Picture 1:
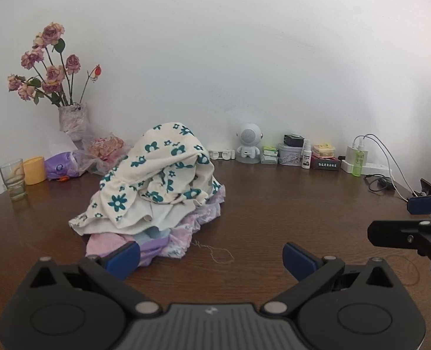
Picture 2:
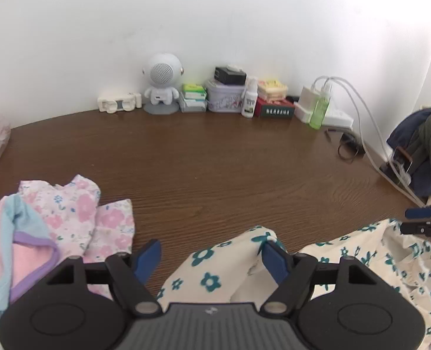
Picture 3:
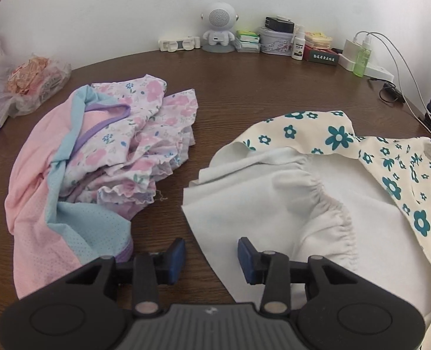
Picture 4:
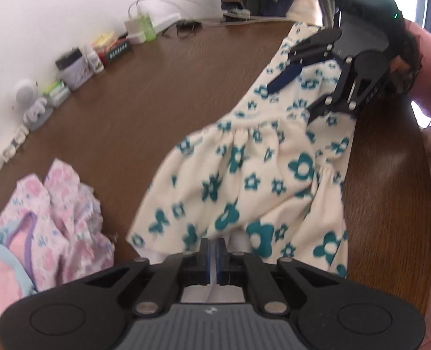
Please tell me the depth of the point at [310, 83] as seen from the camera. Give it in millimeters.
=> Its depth is about 263 mm.
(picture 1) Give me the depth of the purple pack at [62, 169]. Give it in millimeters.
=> Somewhere near 565 mm.
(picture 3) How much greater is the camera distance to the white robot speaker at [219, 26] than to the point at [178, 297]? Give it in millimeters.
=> Close to 291 mm.
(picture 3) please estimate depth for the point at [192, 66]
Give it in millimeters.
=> About 407 mm.
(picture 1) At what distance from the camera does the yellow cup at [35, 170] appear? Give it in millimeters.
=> Its depth is about 548 mm.
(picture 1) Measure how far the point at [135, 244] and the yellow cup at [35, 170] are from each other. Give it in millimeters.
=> 695 mm
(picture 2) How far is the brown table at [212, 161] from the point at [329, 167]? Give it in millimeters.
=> About 237 mm, straight-line.
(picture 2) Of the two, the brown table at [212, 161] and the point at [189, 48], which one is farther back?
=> That would be the point at [189, 48].
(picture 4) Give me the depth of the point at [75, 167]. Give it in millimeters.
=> Around 271 mm.
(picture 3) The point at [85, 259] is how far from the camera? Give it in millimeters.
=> About 127 mm from the camera.
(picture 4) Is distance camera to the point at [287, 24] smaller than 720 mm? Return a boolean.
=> True
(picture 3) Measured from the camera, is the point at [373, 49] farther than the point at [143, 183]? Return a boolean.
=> True
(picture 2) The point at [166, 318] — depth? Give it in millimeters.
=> The camera is 51 mm from the point at [166, 318].
